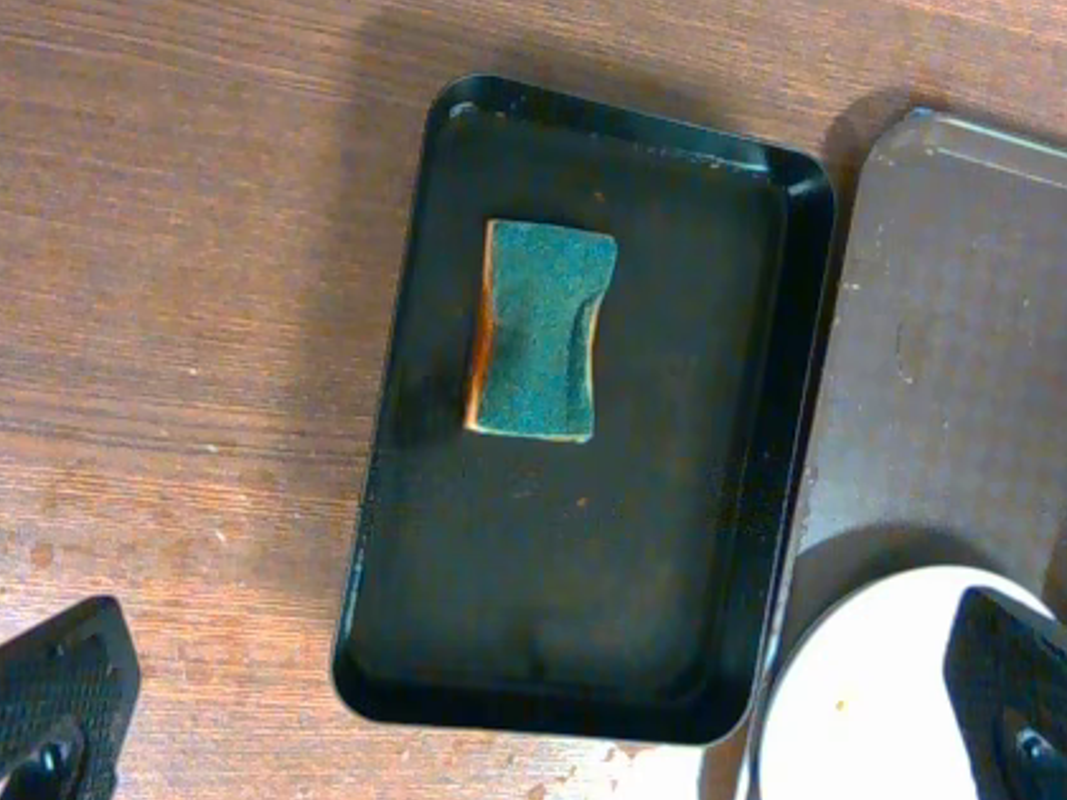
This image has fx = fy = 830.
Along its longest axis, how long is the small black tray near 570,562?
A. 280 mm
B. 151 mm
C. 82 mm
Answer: A
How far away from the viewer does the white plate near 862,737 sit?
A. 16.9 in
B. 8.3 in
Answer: A
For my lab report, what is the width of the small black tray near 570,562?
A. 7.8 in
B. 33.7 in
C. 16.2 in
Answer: A
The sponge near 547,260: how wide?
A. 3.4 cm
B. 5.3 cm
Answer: B
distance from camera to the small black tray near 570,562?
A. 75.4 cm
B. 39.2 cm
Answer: B
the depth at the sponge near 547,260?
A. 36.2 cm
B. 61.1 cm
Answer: A
